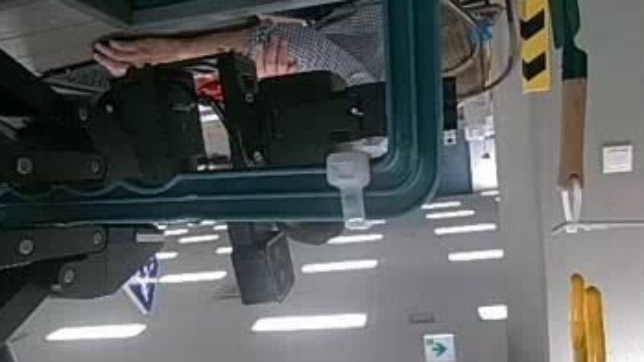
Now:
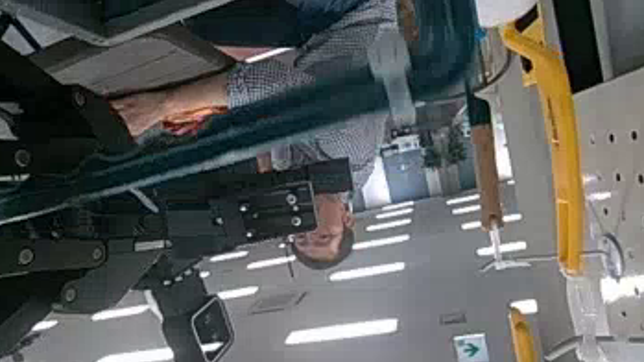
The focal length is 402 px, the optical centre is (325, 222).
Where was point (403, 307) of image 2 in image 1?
[373, 303]
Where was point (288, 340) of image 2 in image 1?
[254, 327]
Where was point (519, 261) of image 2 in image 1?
[593, 225]
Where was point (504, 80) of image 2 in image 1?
[501, 87]
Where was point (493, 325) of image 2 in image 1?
[462, 326]
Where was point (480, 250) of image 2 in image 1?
[453, 255]
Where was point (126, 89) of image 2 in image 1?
[141, 31]
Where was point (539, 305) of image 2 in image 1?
[509, 312]
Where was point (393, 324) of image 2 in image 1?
[363, 319]
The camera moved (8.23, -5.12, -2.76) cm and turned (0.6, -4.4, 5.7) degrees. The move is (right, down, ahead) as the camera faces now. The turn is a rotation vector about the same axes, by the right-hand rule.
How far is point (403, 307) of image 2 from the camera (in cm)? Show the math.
Match in image 1: (373, 303)
Lens distortion: small
With the camera's turn undone = (373, 303) rotated by (-0.6, 4.4, -5.7) degrees = (413, 302)
Parallax in x = 413 - 403 = 10 px
Pixels from centre = 413 - 325 = 88 px
Depth = (focal length * move right - pixels from centre * move ahead) / parallax = (402 * 8.23 - 88 * (-2.76)) / 10 = (3308.46 - (-242.88)) / 10 = 3551.34 / 10 = 355.1 cm
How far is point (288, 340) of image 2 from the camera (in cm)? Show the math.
Match in image 1: (254, 327)
Lens distortion: small
With the camera's turn undone = (254, 327) rotated by (-0.6, 4.4, -5.7) degrees = (296, 335)
Parallax in x = 296 - 288 = 8 px, too small to triangulate
Depth by eye: about 346.7 cm
